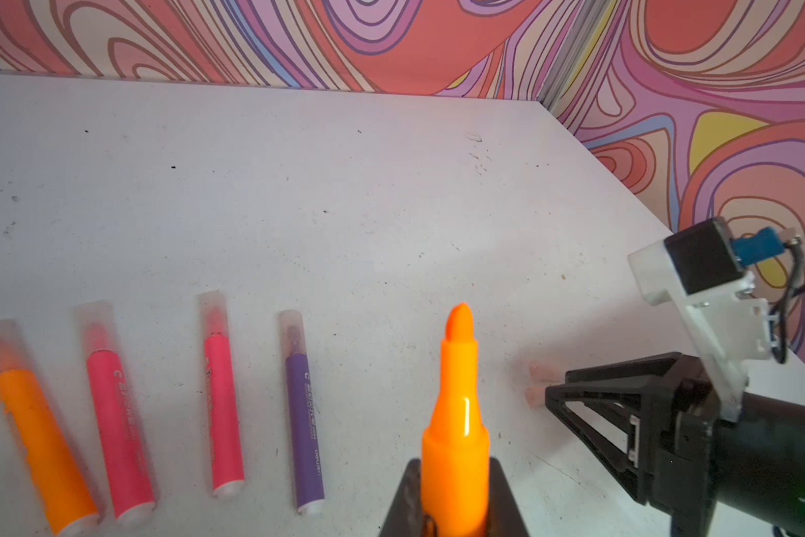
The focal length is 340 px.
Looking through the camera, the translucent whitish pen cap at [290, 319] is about 273 millimeters away.
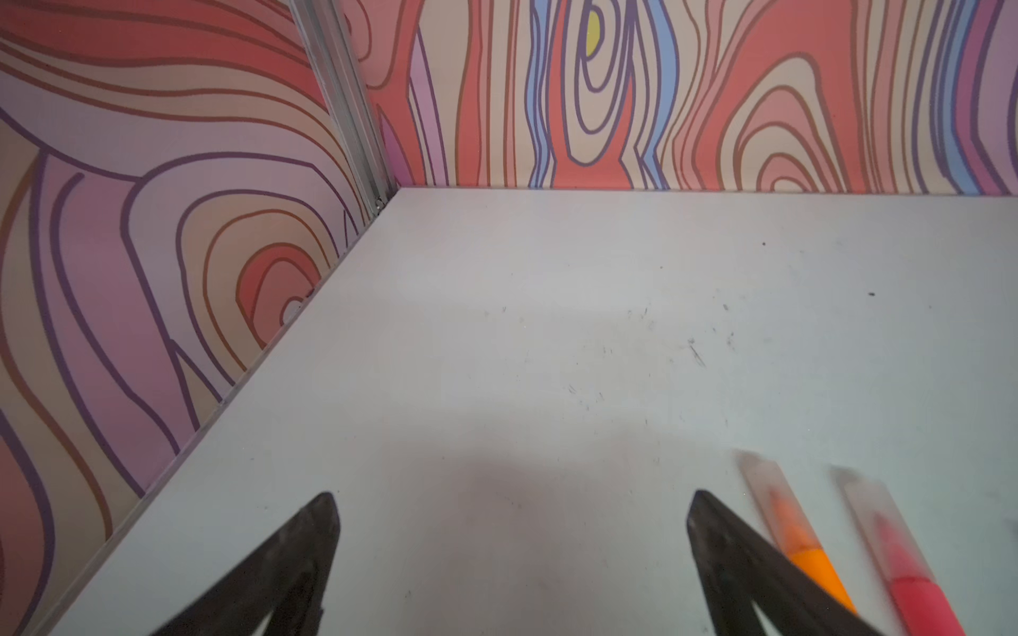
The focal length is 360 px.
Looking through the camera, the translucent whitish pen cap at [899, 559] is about 149 millimeters away.
